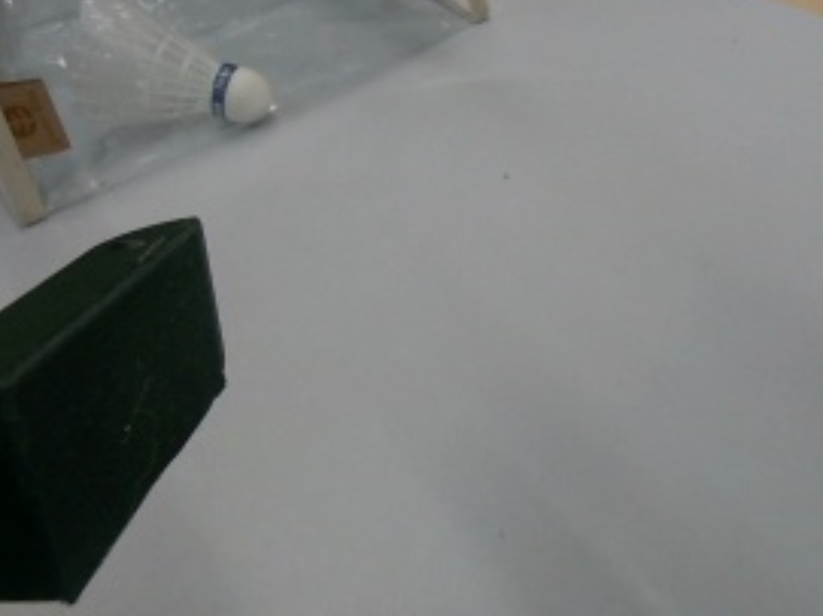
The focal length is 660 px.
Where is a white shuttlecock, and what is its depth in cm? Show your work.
Location: (147, 77)
Opposite edges: (139, 124), (187, 39)
Size in the image = √((187 − 139)² + (124 − 39)²) = 98 px
Real size ≈ 4.8 cm
Depth = focal length × real size ÷ size in the image = 660 × 4.8 ÷ 98 = 32.3 cm
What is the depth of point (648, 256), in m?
0.242
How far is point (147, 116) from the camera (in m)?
0.317
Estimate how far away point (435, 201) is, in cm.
27.0
